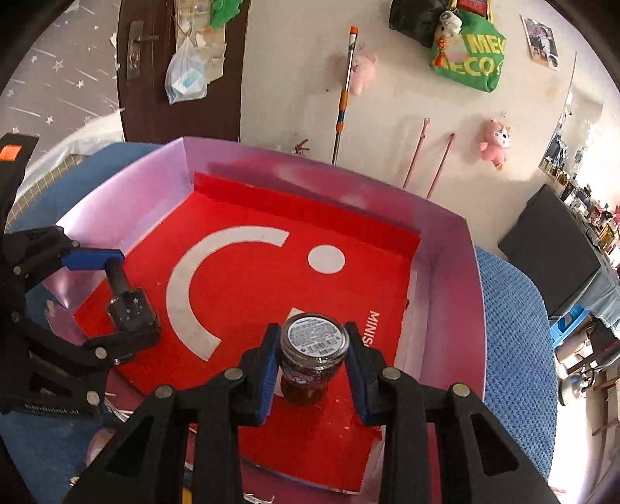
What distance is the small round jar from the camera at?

9.8 cm.

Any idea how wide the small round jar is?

2.6 cm.

